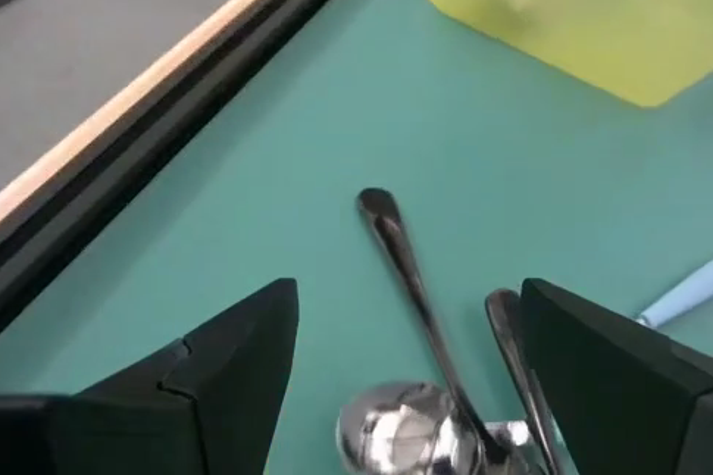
The along-axis distance from the fingertips to the dark spoon at <403, 261> works out to 3.3 in.
